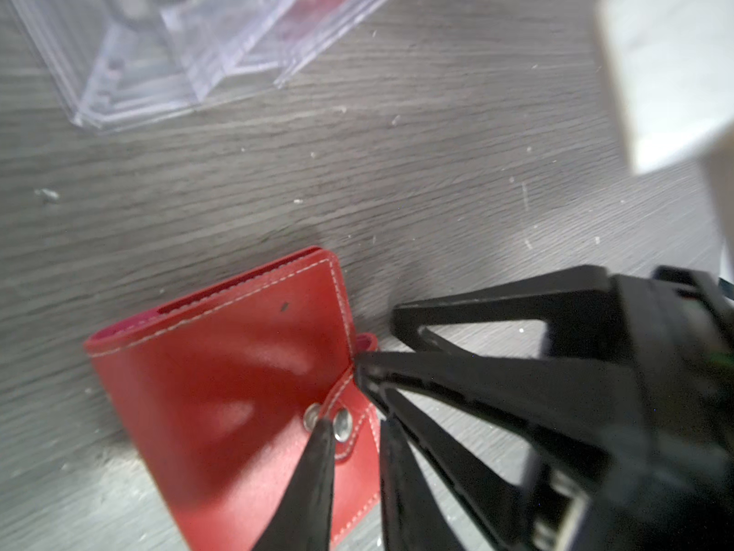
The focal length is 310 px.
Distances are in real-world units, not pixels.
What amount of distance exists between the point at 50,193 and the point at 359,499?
14.1 cm

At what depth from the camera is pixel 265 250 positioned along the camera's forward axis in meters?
0.109

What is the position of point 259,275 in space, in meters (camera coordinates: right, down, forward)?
(-0.037, 0.000, 0.105)

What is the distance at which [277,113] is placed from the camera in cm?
10.4

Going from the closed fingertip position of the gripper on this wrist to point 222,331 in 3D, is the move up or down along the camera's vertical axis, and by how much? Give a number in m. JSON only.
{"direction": "up", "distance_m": 0.033}

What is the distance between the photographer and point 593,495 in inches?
2.74

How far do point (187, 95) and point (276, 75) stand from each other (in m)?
0.030

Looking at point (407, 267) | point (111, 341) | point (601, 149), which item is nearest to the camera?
point (111, 341)

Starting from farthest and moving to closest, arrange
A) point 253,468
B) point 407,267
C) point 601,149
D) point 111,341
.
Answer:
point 601,149 > point 407,267 > point 253,468 > point 111,341

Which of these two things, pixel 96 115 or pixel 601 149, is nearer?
pixel 96 115

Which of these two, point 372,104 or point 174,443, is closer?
point 174,443

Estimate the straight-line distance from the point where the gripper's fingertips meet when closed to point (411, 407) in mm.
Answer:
25

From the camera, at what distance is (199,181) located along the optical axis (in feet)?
0.310

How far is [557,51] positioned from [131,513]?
28.2 centimetres

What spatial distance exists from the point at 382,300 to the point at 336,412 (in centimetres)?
4.8

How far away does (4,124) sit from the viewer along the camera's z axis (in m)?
0.070

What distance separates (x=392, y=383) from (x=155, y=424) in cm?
6.9

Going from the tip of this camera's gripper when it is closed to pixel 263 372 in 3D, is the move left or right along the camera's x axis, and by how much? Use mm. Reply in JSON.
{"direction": "left", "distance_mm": 28}

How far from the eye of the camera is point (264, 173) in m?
0.105

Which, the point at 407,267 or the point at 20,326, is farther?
the point at 407,267

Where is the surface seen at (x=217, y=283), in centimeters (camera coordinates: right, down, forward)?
(-4.9, 0.2, 9.8)

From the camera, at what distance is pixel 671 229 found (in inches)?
12.22

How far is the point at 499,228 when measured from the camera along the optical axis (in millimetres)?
175

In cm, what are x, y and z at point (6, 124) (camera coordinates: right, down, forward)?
(-9.0, -3.5, 7.0)

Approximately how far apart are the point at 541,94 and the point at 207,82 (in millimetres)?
177

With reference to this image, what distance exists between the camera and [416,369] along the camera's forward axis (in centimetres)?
9.3

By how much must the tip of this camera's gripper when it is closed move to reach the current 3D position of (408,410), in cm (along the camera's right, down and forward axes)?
(2.0, -0.6, 1.1)
